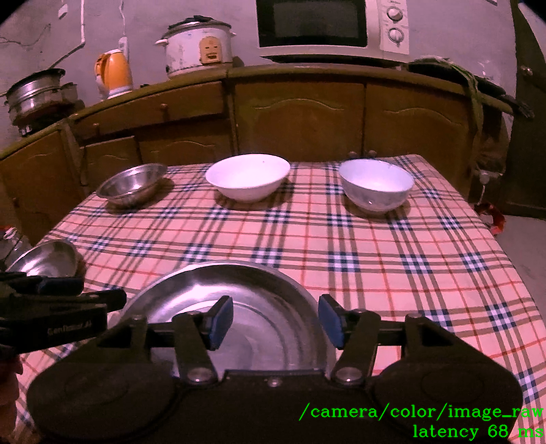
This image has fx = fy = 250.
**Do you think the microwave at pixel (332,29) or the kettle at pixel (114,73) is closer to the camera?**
The microwave

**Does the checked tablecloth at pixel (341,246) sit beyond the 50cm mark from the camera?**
No

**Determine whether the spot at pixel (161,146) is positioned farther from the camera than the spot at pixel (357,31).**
Yes

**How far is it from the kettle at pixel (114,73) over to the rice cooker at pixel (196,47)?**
About 39.0cm

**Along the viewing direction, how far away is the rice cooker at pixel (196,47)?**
About 68.6cm

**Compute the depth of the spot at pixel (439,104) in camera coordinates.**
About 53.6cm

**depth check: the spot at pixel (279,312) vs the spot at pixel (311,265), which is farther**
The spot at pixel (311,265)

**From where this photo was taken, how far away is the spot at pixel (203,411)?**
About 4.3cm

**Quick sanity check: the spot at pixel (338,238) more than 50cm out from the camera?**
No

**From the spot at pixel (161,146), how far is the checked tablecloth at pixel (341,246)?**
About 73.5cm

